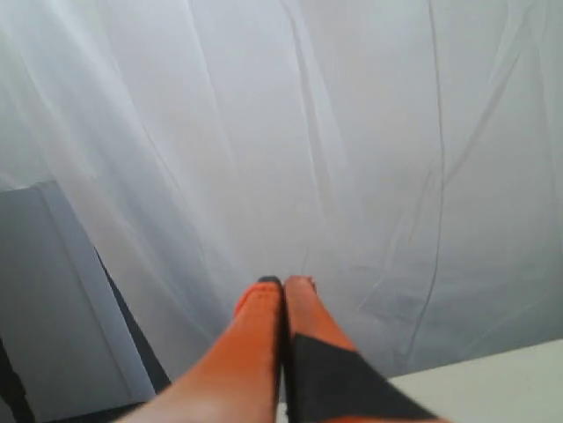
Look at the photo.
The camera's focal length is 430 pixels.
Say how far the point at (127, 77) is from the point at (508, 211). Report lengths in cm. about 56 centimetres
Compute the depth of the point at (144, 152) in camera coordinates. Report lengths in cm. about 58 centimetres
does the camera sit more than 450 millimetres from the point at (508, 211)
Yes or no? yes
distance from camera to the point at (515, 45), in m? about 0.57 metres
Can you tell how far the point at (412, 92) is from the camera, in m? about 0.58 metres
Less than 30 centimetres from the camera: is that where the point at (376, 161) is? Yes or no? no
